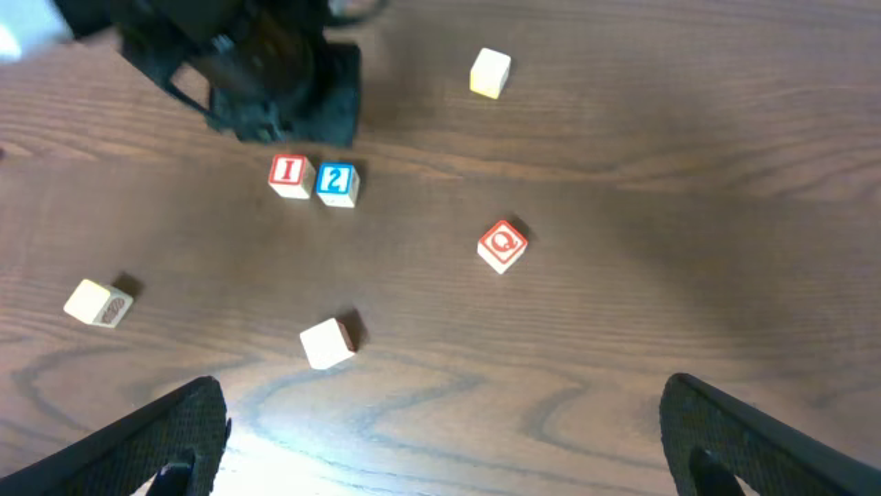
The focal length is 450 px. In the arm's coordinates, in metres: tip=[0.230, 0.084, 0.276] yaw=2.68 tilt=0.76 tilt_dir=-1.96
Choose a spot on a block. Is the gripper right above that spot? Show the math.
Block: at (503, 243)
Spot straight below the gripper: (460, 401)
Error right in the picture ≈ 0.037 m
Error up in the picture ≈ 0.125 m
Picture right, in the arm's axes = (cos(yaw), sin(yaw)) = (cos(2.68), sin(2.68)) = (-0.895, 0.445)
Picture up, in the arm's axes = (-sin(yaw), cos(yaw)) = (-0.445, -0.895)
Move = error right × picture right + error up × picture up = 0.037 × (-0.895, 0.445) + 0.125 × (-0.445, -0.895) = (-0.089, -0.095) m
Goal = tip + move = (0.230, 0.084) + (-0.089, -0.095) = (0.141, -0.011) m
Distance to move = √((-0.089)² + (-0.095)²) = 0.130 m
Lined up (within 0.02 m)? 0.130 ≥ 0.02, so no
